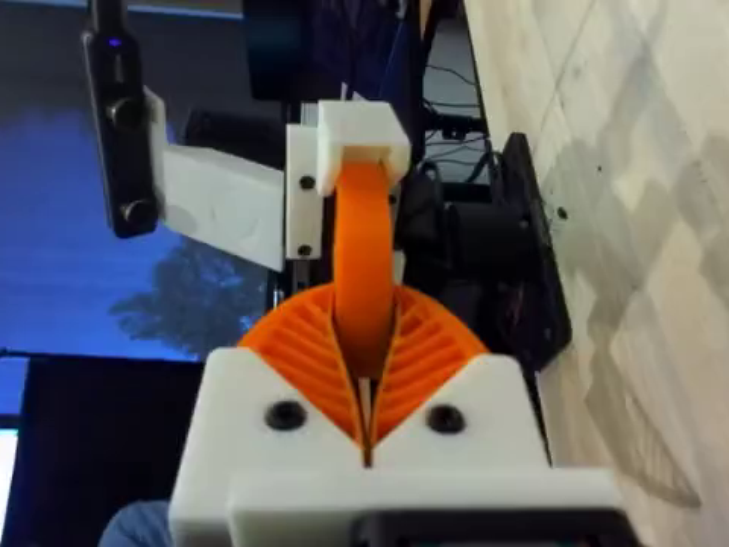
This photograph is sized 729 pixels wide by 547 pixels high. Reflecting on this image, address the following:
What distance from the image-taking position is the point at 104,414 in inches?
54.62

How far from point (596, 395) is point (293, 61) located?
172.8cm

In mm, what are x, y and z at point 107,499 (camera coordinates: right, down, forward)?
(-605, 531, 1301)

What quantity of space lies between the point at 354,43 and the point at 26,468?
1.22m

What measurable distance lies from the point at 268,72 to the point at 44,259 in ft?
4.56

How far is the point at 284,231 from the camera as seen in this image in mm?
304

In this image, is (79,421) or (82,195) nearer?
(79,421)

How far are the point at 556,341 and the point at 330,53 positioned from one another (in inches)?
35.51

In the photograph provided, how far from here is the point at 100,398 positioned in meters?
1.40

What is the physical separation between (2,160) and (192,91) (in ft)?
3.10

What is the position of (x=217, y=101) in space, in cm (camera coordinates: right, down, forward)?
(-74.3, -87.5, 278.9)

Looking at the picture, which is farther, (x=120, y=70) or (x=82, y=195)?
(x=82, y=195)

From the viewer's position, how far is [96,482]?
51.68 inches

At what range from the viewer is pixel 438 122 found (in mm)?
1108

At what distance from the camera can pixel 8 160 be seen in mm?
2583

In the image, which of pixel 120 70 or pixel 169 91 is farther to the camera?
pixel 169 91

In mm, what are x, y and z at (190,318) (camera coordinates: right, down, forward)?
(-772, 199, 2454)

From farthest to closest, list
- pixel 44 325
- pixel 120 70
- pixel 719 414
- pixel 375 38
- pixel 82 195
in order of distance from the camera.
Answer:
1. pixel 82 195
2. pixel 44 325
3. pixel 375 38
4. pixel 120 70
5. pixel 719 414

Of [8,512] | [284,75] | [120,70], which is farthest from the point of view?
[284,75]

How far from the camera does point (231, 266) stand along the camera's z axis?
8.436 feet

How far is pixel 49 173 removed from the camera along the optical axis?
259.8 centimetres

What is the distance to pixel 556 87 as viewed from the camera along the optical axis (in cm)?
43.1

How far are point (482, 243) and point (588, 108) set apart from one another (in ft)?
0.39
